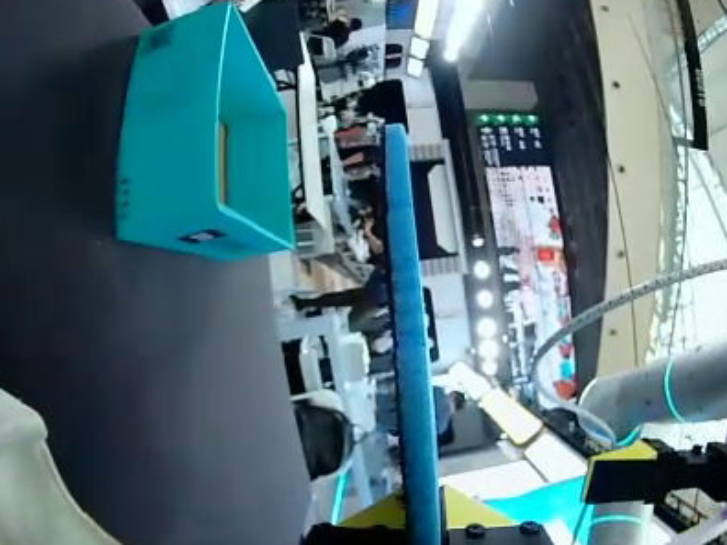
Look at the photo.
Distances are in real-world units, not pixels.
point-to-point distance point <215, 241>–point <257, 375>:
0.4 meters
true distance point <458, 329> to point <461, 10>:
5.7 meters
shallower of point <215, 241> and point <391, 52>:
point <215, 241>
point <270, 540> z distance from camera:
0.6 meters
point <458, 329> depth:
6.4 meters
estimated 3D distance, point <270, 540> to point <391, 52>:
7.2 meters
